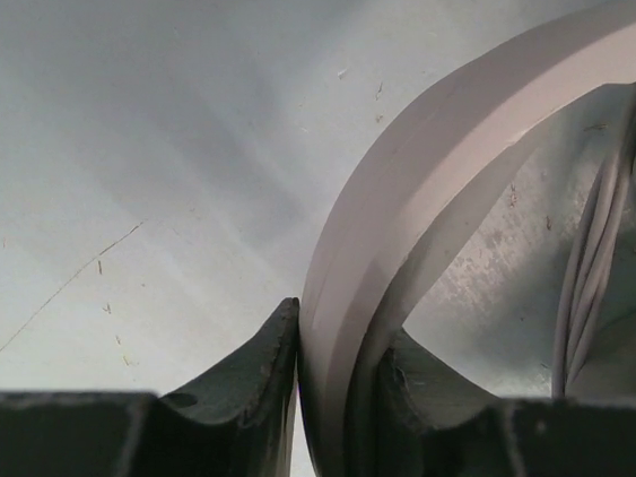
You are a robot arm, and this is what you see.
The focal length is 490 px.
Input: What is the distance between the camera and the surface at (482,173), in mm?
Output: The surface at (482,173) sits about 82mm away.
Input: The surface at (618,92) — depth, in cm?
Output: It's 16.1cm away.
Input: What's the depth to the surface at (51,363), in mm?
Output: It's roughly 218mm from the lens.
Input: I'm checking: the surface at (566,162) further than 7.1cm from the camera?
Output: Yep
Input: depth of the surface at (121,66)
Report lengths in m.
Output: 0.166m or so.
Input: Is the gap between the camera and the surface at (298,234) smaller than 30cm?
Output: Yep
